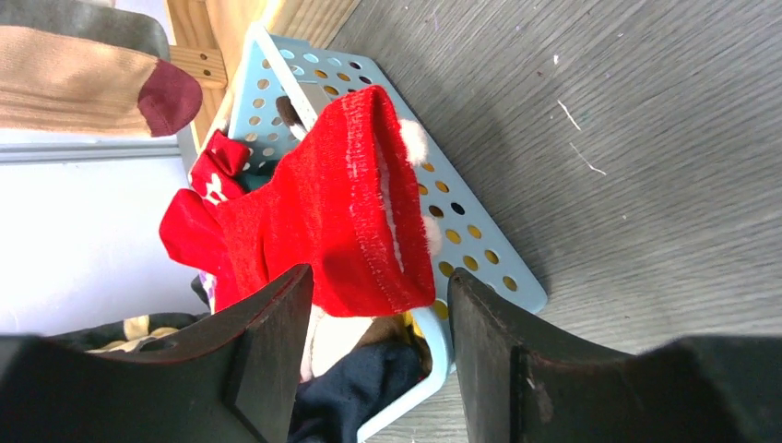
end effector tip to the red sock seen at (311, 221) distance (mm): 36
